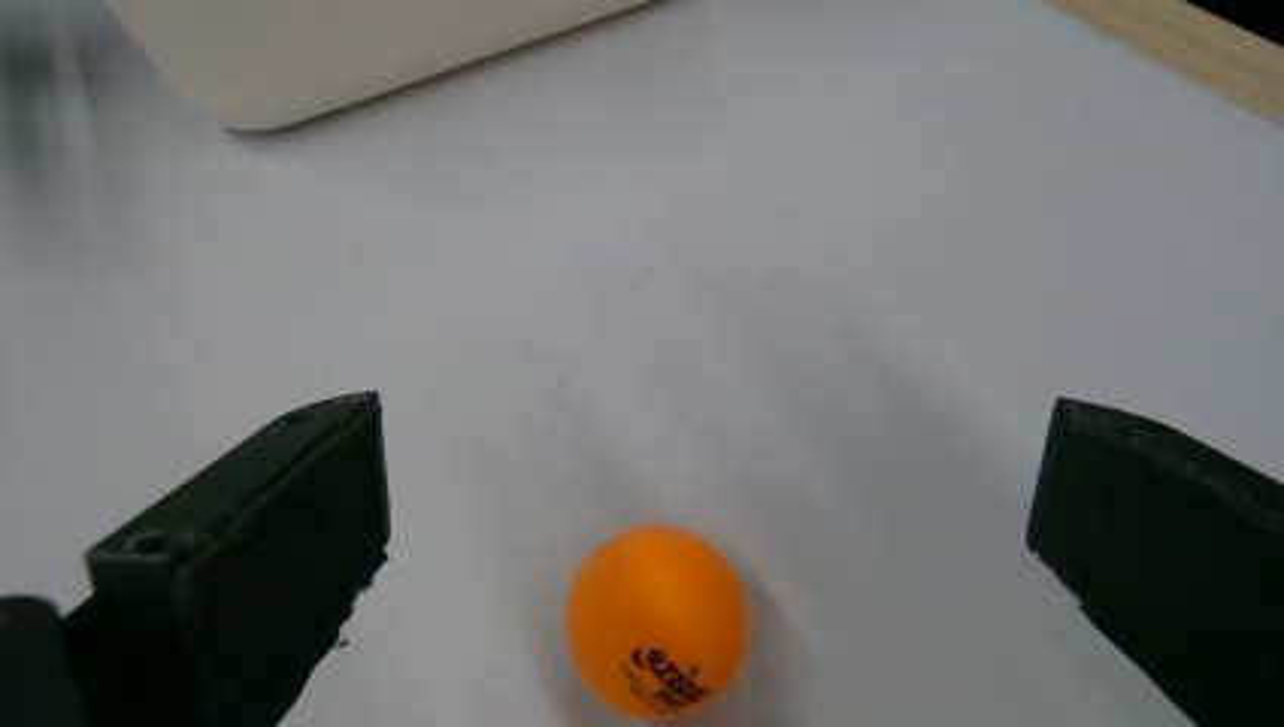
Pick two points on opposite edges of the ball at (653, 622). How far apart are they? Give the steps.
Physical size ≈ 3.7 cm
Opposite edges: (564, 622), (746, 622)
Size in the image = 746 - 564 = 182 px
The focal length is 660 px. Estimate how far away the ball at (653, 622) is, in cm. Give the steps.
Depth = focal length * physical size / size in the image = 660 * 3.7 / 182 = 13.4 cm
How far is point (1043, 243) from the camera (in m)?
0.22
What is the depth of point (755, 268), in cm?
22.0
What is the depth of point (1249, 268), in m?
0.21
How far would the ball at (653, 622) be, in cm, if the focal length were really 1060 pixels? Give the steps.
Depth = focal length * physical size / size in the image = 1060 * 3.7 / 182 = 21.5 cm
